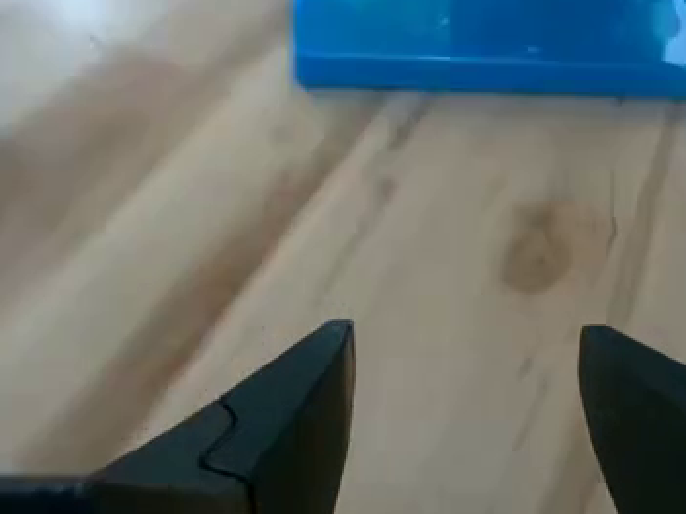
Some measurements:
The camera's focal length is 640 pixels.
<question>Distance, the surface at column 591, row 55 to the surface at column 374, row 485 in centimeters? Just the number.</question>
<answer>17.9</answer>
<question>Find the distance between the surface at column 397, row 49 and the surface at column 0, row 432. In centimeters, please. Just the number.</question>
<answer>16.5</answer>
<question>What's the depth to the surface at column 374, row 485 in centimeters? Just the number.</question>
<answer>14.1</answer>
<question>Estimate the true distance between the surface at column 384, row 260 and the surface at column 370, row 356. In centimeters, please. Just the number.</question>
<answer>2.9</answer>
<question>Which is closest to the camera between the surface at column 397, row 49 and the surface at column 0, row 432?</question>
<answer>surface at column 0, row 432</answer>
